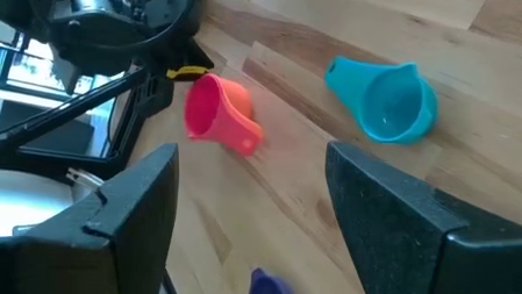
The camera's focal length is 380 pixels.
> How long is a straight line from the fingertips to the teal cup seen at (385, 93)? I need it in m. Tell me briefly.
Close to 0.239 m.
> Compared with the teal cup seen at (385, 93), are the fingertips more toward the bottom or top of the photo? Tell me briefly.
The fingertips are closer to the bottom edge than the teal cup seen at (385, 93).
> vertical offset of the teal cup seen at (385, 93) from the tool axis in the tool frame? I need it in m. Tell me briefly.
Move the gripper 0.054 m down.
